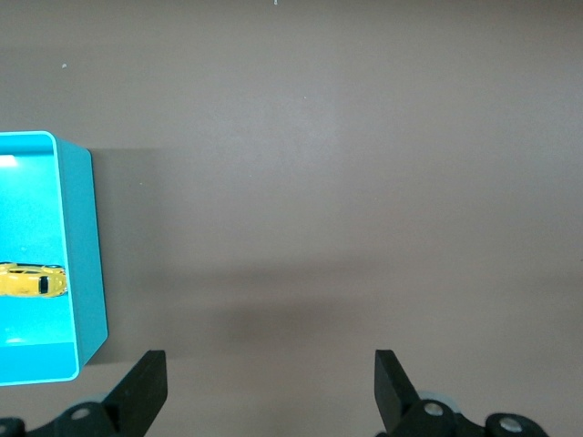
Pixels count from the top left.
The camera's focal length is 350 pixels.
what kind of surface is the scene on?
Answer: plain, smooth grey-brown surface
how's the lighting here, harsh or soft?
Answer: soft, a bit dim
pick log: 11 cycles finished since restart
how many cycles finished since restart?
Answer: 11 cycles
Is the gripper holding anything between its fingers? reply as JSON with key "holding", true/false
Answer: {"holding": false}
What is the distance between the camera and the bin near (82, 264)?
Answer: Roughly 484 mm.
